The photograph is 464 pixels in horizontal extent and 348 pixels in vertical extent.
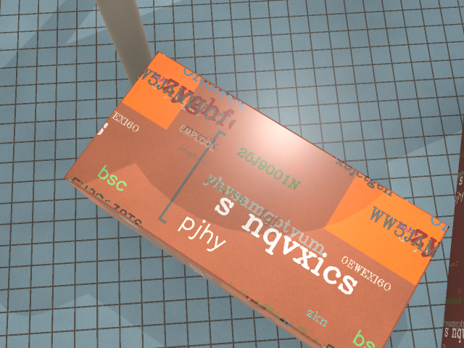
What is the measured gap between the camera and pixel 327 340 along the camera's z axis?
0.188 metres

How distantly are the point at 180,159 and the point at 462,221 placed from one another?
0.147m

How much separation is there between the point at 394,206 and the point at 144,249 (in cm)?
12.7

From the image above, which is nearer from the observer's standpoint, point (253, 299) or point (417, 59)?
point (253, 299)

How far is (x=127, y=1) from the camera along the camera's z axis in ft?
0.654

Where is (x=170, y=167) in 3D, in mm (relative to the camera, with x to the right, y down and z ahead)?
(-24, -2, 204)

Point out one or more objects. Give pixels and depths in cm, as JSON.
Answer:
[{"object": "box", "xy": [258, 209], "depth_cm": 20.0}]

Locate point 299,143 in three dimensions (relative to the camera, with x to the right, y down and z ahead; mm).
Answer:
(26, -12, 206)

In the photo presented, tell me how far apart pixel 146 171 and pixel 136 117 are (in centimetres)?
2.2

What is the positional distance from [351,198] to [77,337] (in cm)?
14.9

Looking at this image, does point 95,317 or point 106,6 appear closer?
point 106,6

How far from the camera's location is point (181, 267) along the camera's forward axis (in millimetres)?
265

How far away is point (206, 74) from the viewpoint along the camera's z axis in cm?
29.2

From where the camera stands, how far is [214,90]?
0.695 ft

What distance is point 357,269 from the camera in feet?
0.638

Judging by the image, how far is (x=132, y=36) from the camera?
220mm

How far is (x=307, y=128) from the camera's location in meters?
0.284

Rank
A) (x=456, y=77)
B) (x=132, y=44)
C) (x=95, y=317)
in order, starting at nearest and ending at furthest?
(x=132, y=44), (x=95, y=317), (x=456, y=77)
